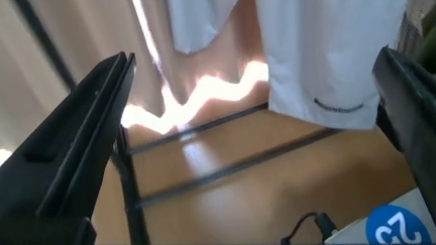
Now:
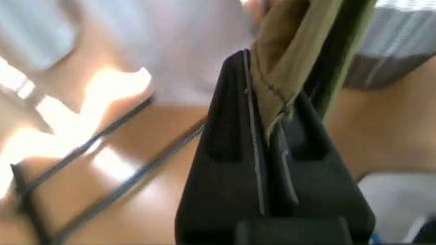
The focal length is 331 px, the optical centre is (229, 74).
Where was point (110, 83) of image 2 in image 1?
[214, 87]
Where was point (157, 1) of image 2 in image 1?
[338, 22]
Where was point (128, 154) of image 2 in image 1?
[215, 152]
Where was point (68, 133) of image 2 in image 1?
[168, 118]
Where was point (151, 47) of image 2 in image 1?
[292, 61]
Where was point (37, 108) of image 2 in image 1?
[161, 87]
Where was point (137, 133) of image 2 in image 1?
[228, 136]
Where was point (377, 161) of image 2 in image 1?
out of view
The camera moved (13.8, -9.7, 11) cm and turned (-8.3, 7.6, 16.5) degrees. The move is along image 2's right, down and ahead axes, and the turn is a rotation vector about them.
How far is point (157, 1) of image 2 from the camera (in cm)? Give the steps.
In image 1: (338, 22)
Lens distortion: small
Without the rotation = (338, 22) rotated by (8.3, -7.6, -16.5) degrees = (269, -49)
Parallax in x = 269 - 157 = 112 px
Pixels from centre = 269 - 229 = 40 px
Depth = (focal length * move right - pixels from centre * move ahead) / parallax = (331 * 13.8 - 40 * 11) / 112 = (4567.8 - 440) / 112 = 4127.8 / 112 = 36.9 cm
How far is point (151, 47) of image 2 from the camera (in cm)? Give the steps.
In image 1: (292, 61)
Lens distortion: small
Without the rotation = (292, 61) rotated by (8.3, -7.6, -16.5) degrees = (235, 2)
Parallax in x = 235 - 151 = 84 px
Pixels from centre = 235 - 229 = 6 px
Depth = (focal length * move right - pixels from centre * move ahead) / parallax = (331 * 13.8 - 6 * 11) / 84 = (4567.8 - 66) / 84 = 4501.8 / 84 = 53.6 cm
